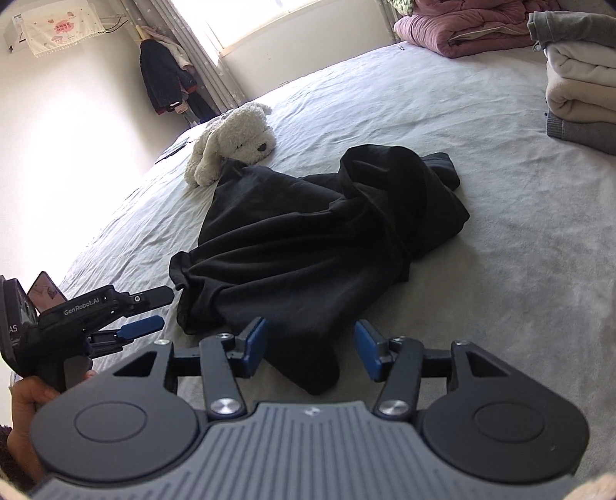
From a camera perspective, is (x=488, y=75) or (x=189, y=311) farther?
(x=488, y=75)

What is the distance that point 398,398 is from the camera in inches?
2.38

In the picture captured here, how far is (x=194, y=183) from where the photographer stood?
0.647 m

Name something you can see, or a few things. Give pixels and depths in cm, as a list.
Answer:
- grey bed sheet (501, 250): 18.4 cm
- crumpled black garment (308, 231): 22.9 cm
- white plush dog (235, 139): 53.4 cm

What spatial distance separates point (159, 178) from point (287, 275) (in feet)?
3.738

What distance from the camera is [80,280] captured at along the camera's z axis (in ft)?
2.272

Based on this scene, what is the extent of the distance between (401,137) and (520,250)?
26.2 cm

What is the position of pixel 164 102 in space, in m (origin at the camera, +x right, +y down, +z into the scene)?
(-1.271, -1.339, 2.018)

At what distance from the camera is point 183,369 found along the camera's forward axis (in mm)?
84

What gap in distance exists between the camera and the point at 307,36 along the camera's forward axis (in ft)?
6.215

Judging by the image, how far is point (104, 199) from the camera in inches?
64.77

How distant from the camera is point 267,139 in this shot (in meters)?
0.563

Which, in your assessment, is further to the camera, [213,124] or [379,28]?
[379,28]

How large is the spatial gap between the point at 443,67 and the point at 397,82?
0.442 feet

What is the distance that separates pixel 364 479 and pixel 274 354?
133 mm

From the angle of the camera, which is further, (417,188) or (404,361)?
(417,188)

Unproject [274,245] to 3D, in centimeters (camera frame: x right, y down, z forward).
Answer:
(-2.9, -0.8, 23.5)

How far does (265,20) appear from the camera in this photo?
1892 mm
